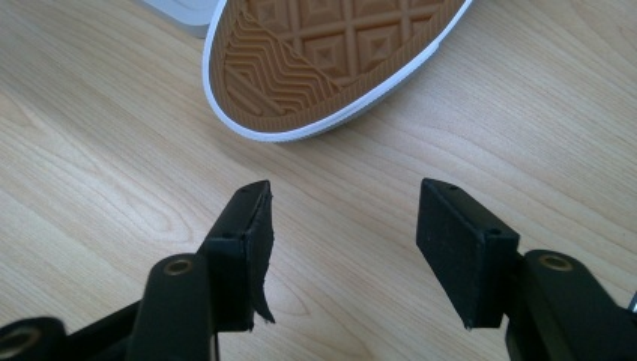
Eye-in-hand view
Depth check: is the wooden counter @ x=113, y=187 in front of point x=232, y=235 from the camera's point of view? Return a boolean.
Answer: False
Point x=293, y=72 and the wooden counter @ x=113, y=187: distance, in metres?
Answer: 0.124 m
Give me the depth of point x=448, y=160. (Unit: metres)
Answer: Maybe 0.183 m.
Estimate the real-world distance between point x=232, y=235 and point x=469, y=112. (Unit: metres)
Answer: ~0.164 m
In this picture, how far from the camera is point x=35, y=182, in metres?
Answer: 0.188 m, roughly.
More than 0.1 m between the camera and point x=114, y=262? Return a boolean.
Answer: True
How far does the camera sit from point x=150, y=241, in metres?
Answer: Looks like 0.182 m.
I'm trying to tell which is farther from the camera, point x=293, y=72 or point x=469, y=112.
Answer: The more distant is point x=469, y=112.
